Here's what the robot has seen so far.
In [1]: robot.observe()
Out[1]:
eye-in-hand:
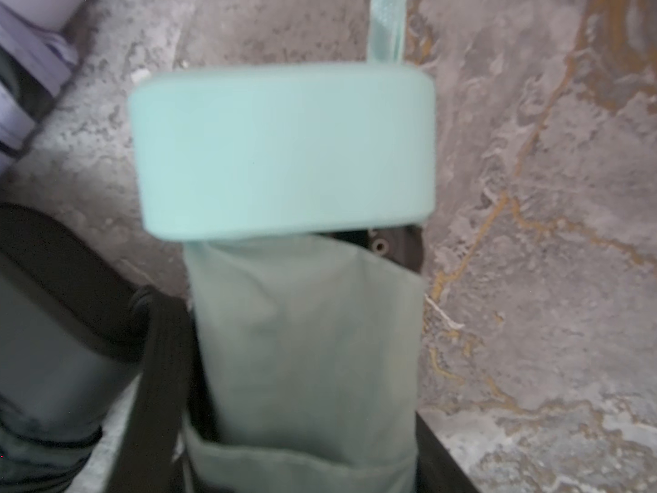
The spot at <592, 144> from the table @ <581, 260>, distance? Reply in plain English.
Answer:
Looks like 3.1 cm.
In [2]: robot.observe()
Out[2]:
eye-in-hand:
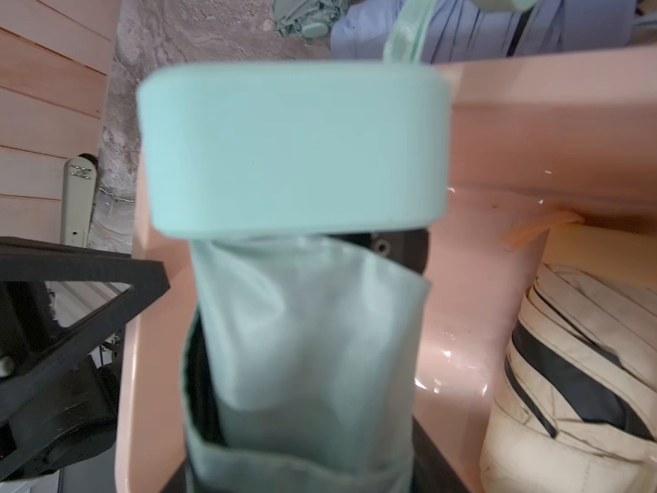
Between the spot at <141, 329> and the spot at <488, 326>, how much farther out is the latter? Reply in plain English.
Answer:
Roughly 5.3 cm.
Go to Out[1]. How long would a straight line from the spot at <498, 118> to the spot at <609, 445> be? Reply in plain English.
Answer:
The distance is about 11.1 cm.
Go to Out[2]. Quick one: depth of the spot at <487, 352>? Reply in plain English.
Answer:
20.9 cm or so.
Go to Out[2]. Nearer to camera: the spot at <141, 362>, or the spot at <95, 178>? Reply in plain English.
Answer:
The spot at <141, 362> is nearer the lens.
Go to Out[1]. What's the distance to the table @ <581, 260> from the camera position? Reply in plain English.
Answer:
9.4 cm, roughly.
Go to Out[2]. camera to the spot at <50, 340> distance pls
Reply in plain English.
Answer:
The depth is 12.2 cm.
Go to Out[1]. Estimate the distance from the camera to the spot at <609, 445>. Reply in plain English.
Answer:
It's roughly 10.9 cm from the lens.
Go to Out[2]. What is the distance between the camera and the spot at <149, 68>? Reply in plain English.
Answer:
Depth: 37.1 cm.
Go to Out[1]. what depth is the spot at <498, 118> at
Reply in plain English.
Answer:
8.4 cm, roughly.
